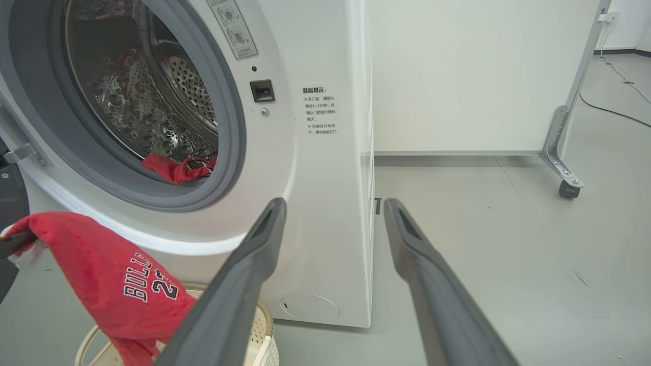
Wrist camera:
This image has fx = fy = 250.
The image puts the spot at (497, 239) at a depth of 591 millimeters.
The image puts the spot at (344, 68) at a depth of 194 millimeters.
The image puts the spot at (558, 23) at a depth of 549 millimeters.
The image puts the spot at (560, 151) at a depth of 734 millimeters.
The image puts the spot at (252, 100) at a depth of 241 millimeters.
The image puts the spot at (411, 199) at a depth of 744 millimeters.
